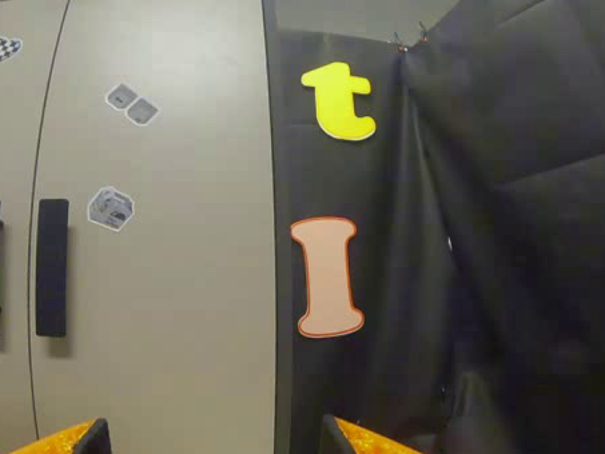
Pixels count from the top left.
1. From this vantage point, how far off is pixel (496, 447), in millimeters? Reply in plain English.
The range from the camera to pixel (496, 447) is 610mm.
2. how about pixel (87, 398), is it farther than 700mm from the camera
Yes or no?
No
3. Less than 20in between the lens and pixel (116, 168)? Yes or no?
Yes
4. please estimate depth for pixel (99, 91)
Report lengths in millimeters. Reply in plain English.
From where the picture was taken, pixel (99, 91) is about 376mm away.
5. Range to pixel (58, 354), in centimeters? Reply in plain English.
Seen from the camera, pixel (58, 354) lies at a depth of 31.7cm.
